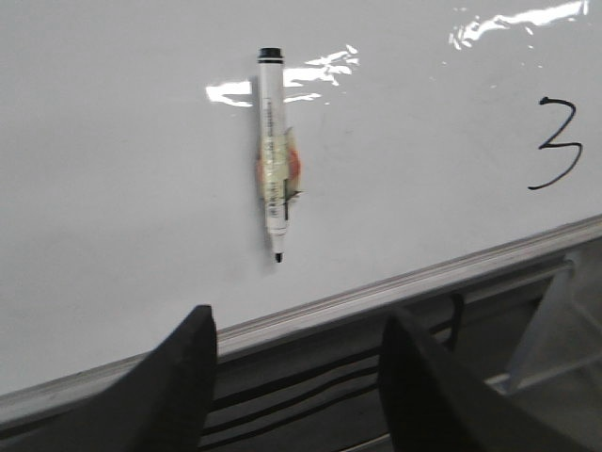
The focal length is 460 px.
The remaining forward travel before the fingers are even with the marker at <275, 153> is nineteen centimetres.
The whiteboard at <133, 217> lies roughly twenty-one centimetres from the fingertips.
Relative to the end effector, the marker at <275, 153> falls on the left.
